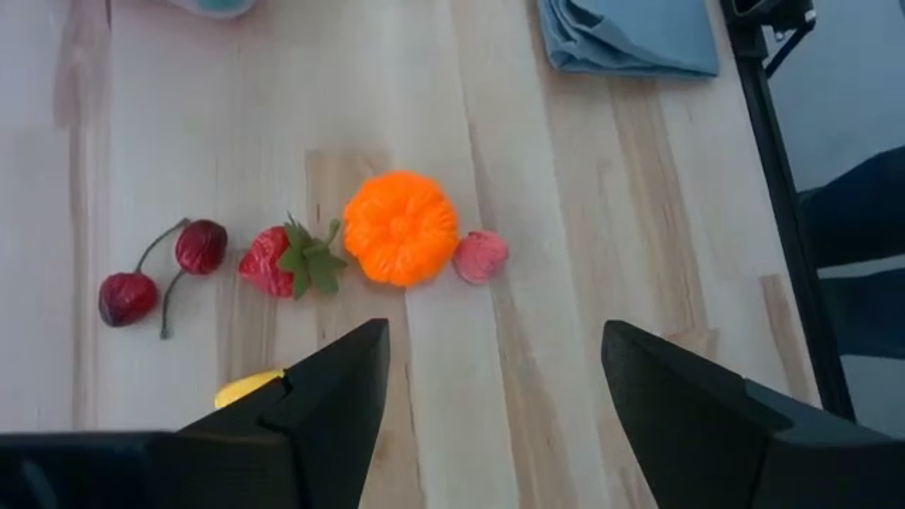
<question>Looking at the orange pumpkin at (x=400, y=212), how wide is it, in centimeters? A rough figure will do. Digits only.</question>
<answer>5</answer>
